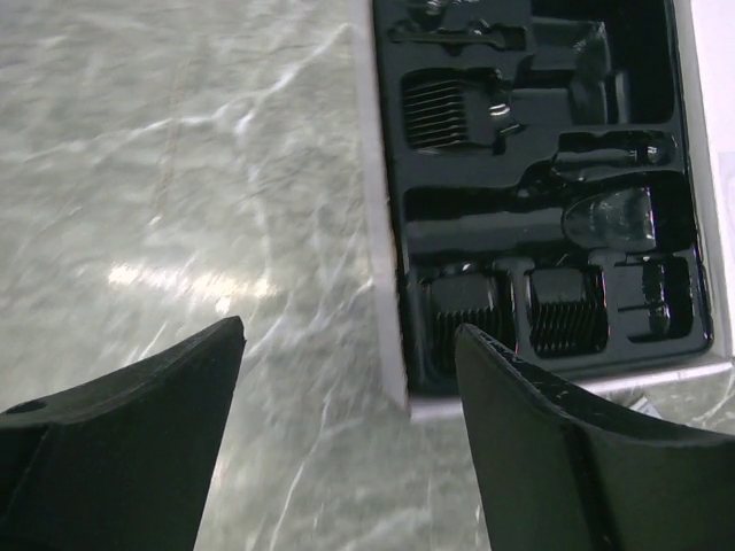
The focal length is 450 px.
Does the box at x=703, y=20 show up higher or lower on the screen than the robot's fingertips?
higher

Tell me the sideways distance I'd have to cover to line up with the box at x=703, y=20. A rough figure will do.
216 millimetres to the right

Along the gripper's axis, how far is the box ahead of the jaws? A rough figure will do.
roughly 227 millimetres

